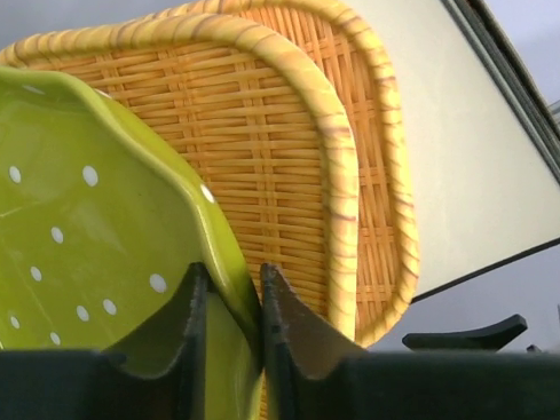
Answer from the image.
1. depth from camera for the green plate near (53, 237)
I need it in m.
About 0.183 metres
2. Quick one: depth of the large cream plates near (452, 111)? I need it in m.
About 0.246 metres
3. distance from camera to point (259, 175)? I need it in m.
About 0.177 metres
